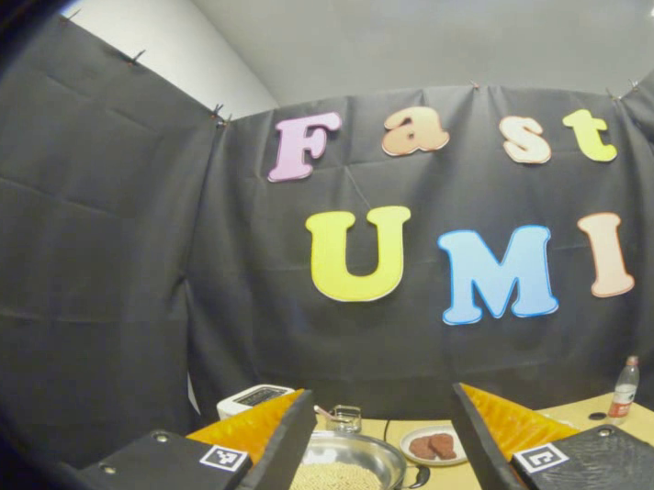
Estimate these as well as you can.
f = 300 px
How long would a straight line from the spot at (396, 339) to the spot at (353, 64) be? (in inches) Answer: 95.5 inches
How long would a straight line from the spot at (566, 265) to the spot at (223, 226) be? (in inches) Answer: 48.8 inches
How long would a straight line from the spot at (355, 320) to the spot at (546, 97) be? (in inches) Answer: 51.4 inches
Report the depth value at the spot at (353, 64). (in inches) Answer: 81.7 inches
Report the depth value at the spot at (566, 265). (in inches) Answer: 27.3 inches
